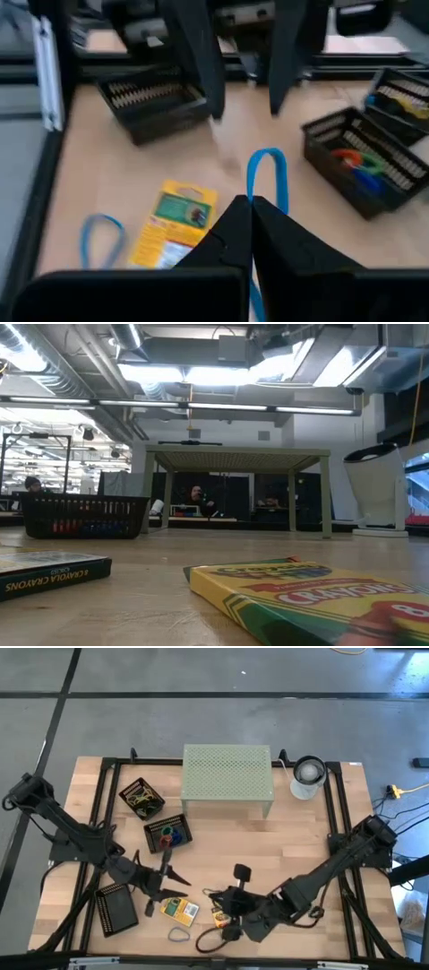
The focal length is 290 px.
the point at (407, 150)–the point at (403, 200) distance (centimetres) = 8.2
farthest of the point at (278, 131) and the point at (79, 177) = point at (278, 131)
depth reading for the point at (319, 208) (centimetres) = 36.8
